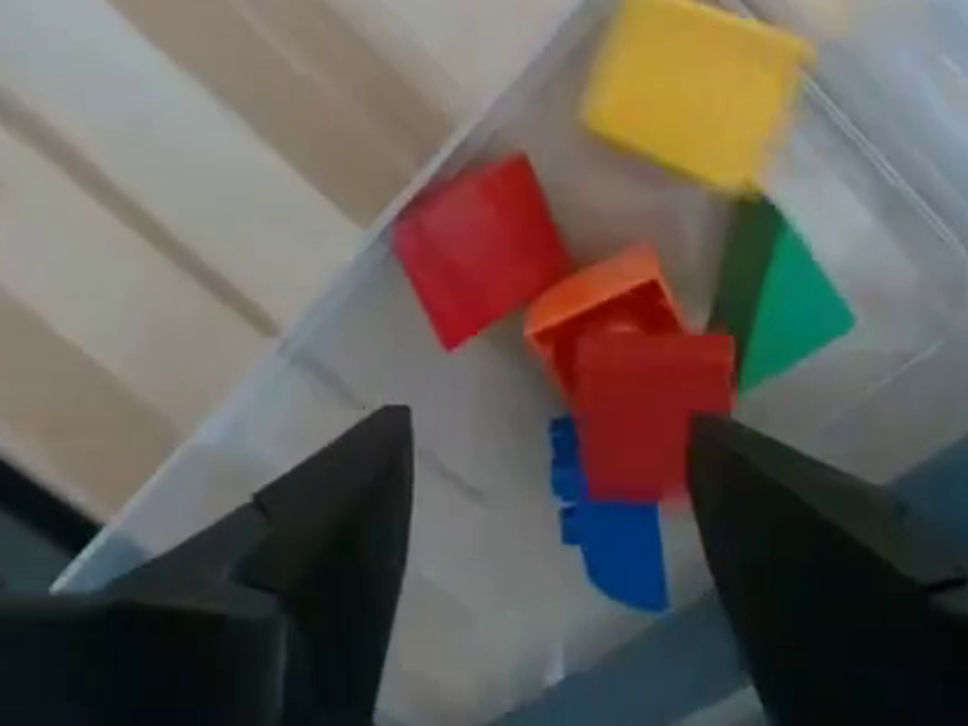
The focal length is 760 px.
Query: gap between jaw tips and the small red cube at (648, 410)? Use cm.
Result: 5.6 cm
